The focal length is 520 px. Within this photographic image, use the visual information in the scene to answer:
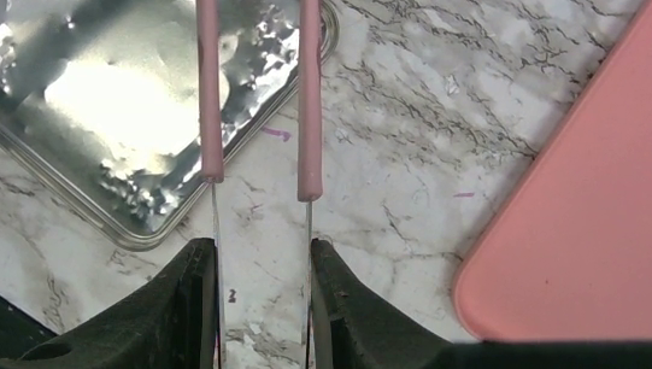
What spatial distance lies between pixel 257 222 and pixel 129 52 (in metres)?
0.124

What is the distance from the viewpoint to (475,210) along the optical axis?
0.325 m

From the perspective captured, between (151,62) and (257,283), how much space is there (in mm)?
148

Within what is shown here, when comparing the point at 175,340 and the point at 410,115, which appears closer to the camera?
the point at 175,340

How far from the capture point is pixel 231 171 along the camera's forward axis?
1.021 feet

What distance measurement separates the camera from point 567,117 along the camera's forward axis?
310 millimetres

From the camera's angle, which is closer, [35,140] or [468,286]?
[35,140]

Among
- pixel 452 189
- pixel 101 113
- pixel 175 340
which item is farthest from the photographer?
pixel 452 189

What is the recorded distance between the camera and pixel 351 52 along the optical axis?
0.301 meters

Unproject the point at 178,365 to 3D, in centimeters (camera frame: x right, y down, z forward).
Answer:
(-2.5, 3.1, 8.7)

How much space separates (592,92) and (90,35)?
0.287 m

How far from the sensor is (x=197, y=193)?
1.011ft

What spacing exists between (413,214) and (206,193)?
0.126 meters

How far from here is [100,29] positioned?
0.287m

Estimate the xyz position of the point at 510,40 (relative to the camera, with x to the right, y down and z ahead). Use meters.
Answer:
(0.104, -0.082, 0.305)

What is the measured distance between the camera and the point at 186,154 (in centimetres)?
30.5

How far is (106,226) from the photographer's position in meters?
0.312

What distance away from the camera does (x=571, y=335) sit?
343 millimetres

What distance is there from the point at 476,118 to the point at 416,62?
0.160 ft

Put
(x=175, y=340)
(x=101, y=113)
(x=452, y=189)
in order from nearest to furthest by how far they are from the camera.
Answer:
(x=175, y=340) → (x=101, y=113) → (x=452, y=189)

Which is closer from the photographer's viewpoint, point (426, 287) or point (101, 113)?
point (101, 113)

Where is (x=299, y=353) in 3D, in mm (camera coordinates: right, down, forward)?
(-18, 110, 339)
